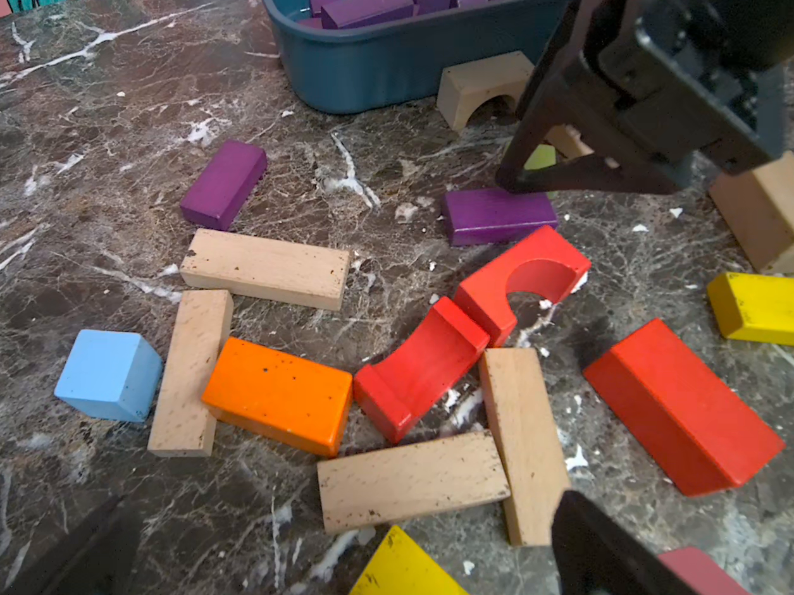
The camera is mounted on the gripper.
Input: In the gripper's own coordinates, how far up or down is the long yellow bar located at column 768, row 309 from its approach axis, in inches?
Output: 0.8in down
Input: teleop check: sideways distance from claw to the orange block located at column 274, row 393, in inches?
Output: 1.1in left
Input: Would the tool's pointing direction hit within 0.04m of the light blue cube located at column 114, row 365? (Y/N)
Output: N
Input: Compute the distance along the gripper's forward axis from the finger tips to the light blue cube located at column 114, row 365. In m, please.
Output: 0.087m
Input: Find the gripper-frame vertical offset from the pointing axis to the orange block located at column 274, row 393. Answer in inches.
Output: 1.4in down
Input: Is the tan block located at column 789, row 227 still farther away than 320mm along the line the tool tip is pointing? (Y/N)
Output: N
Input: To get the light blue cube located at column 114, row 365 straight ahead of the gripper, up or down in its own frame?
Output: down
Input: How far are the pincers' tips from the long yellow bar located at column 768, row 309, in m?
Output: 0.237m
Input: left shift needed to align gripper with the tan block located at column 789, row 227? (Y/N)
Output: N
